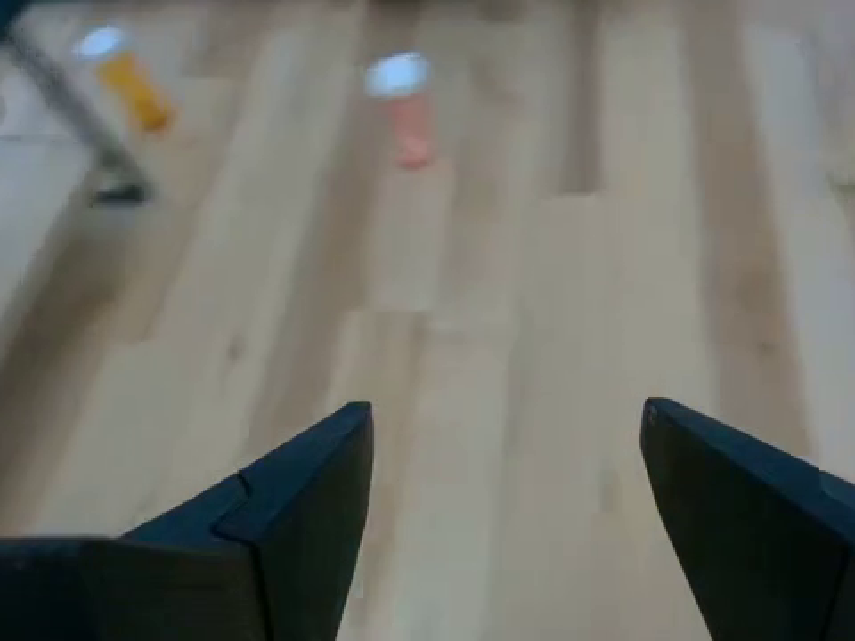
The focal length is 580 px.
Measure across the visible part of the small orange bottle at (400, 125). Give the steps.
True span ≈ 6.6 cm
Edge pixels: (396, 55), (403, 167)
Span in pixels = √((403 − 396)² + (167 − 55)²) = 112 px
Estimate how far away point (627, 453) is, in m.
0.255
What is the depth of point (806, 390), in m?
0.258
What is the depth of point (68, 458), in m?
0.287
